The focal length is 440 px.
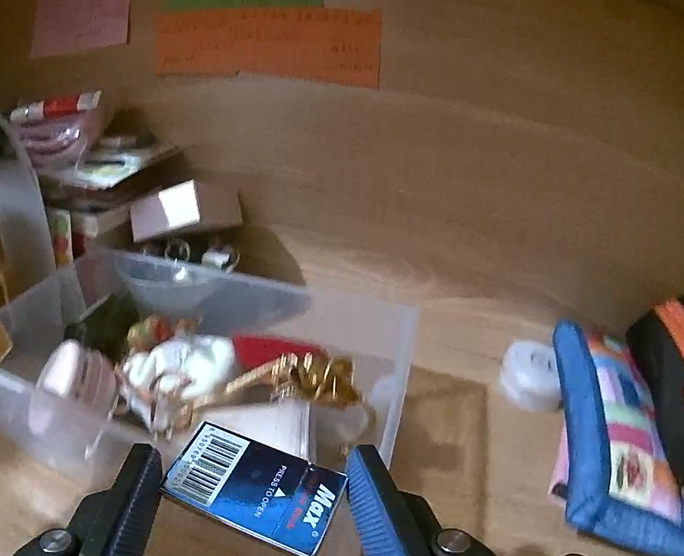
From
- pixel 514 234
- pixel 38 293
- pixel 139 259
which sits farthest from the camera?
pixel 514 234

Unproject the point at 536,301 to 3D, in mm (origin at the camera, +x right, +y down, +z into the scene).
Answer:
(172, 15, 362)

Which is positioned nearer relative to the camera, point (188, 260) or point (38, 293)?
point (38, 293)

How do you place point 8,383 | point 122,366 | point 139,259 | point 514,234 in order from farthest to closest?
1. point 514,234
2. point 139,259
3. point 122,366
4. point 8,383

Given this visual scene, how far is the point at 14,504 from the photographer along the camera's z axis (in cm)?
17.7

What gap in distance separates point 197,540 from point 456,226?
0.978 feet

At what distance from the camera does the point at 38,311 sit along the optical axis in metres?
0.260

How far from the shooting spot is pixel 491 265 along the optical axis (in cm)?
36.3

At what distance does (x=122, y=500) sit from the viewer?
7.4 cm

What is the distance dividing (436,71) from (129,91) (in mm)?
285

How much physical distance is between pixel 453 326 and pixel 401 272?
6.9 centimetres

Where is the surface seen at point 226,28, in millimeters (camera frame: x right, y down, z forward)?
(-87, -223, 334)

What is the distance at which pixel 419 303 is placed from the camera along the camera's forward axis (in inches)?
15.50

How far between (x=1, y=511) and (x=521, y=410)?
0.383m

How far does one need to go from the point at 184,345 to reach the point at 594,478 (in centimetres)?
25.4

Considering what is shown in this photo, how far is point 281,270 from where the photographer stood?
16.30 inches

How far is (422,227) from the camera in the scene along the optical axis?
1.207 ft

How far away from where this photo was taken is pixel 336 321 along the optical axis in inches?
11.74

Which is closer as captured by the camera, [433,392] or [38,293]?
[38,293]

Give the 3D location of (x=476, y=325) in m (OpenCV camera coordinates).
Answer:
(0.123, 0.039, 0.386)

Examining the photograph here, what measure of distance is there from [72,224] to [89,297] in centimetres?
6.6

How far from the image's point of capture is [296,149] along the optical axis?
36.8 cm

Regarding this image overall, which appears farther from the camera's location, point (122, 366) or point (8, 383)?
point (122, 366)
